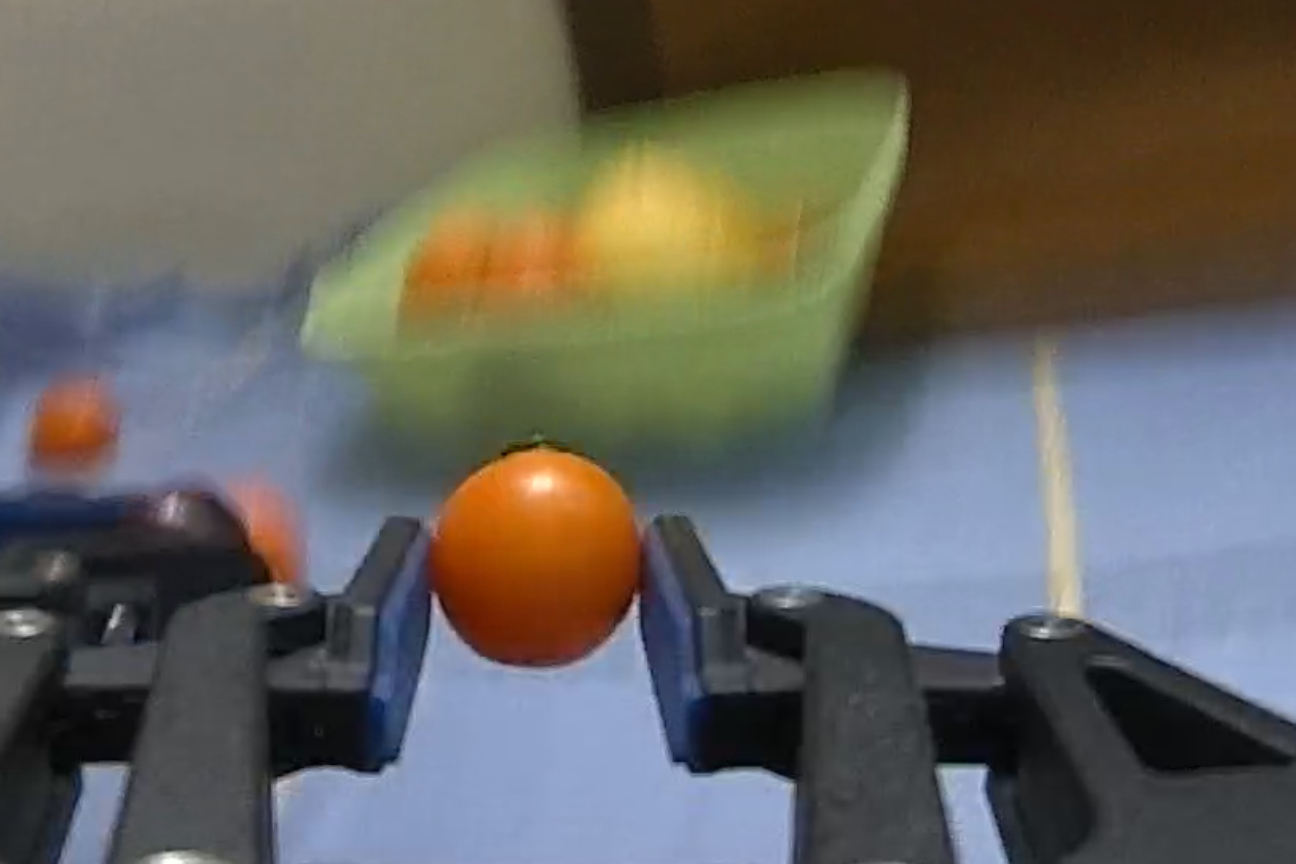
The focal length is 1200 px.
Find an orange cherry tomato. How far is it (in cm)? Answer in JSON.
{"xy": [536, 558], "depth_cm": 13.7}
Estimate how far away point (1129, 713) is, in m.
0.078
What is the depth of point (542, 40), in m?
0.500
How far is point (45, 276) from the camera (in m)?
0.607
